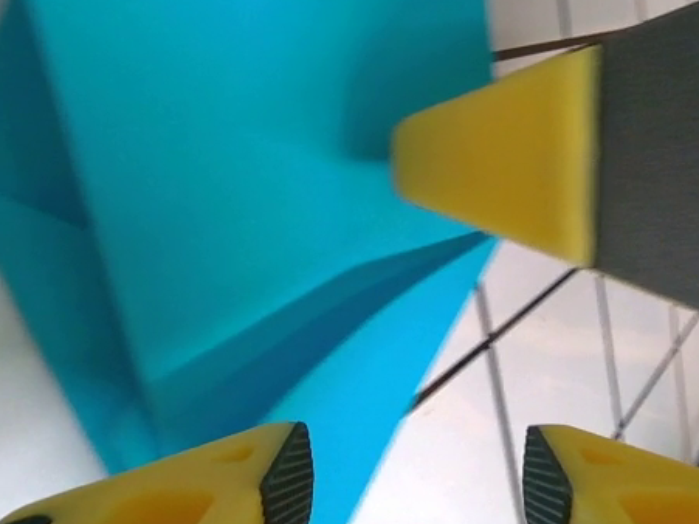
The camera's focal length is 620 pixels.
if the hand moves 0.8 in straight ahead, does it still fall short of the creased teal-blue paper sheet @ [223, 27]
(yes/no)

Yes

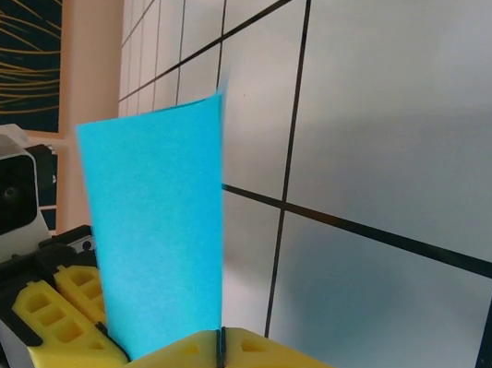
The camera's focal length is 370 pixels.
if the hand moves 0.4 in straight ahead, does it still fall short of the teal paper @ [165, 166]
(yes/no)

Yes

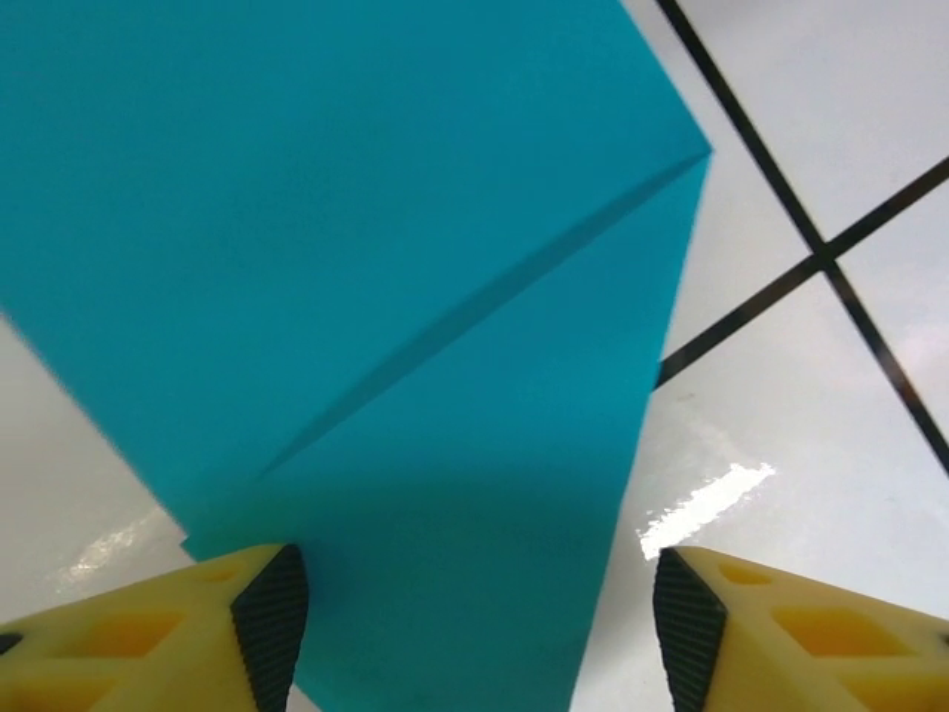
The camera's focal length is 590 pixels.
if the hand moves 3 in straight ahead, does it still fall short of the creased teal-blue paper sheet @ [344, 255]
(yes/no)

No

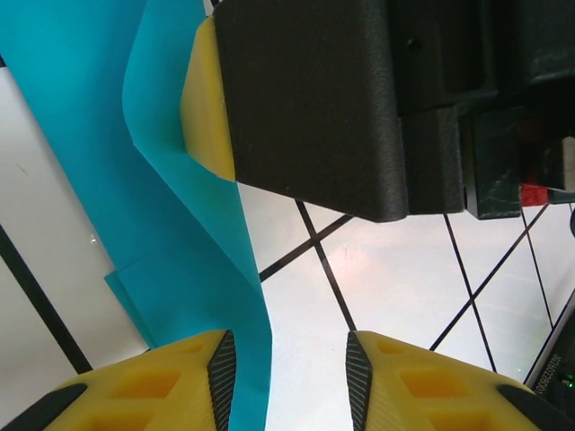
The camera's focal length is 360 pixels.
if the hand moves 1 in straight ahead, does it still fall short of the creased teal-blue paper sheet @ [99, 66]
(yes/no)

Yes

